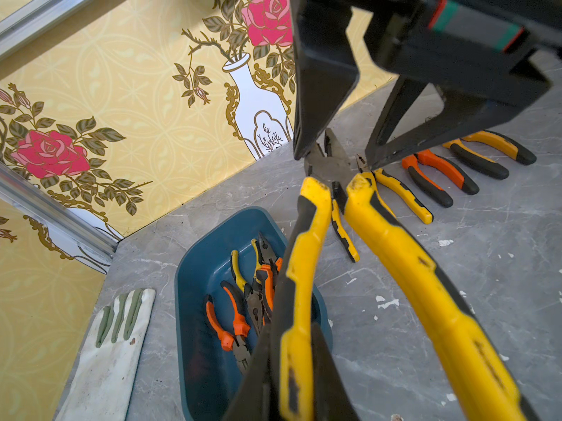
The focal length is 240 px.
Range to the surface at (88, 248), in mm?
Roughly 629 mm from the viewpoint.
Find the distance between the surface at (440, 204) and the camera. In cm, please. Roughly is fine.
31 cm.
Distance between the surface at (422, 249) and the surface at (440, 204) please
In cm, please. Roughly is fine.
They're about 29 cm apart.
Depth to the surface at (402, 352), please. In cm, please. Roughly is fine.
Approximately 23 cm.
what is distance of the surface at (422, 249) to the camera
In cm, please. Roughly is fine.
The surface at (422, 249) sits about 7 cm away.
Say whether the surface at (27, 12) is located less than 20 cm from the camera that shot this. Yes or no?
No.
